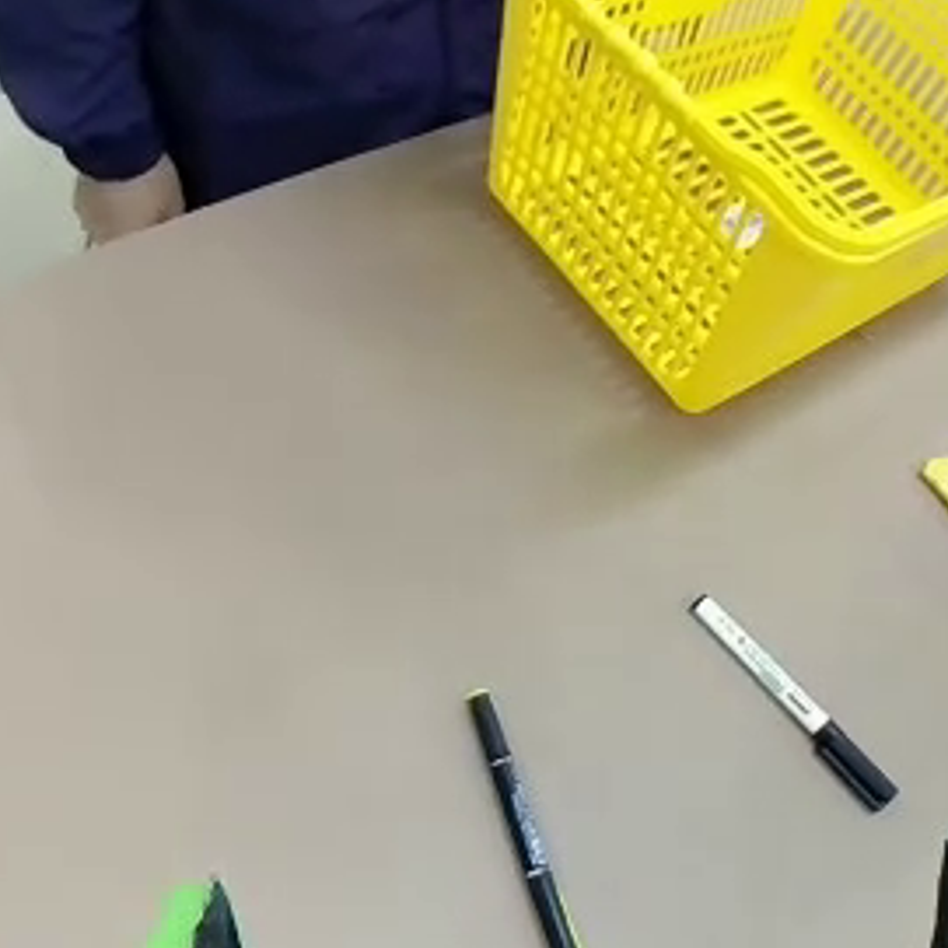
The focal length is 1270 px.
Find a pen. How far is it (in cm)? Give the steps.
Position in the image: (834, 746)
Edges: (697, 600), (884, 803)
Size in the image = √((884 - 697)² + (803 - 600)²) = 276 px
True size ≈ 13.7 cm
Depth = focal length × true size / size in the image = 1270 × 13.7 / 276 = 63.0 cm
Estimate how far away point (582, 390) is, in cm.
67.1
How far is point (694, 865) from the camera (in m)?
0.552
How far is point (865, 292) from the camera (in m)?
0.652
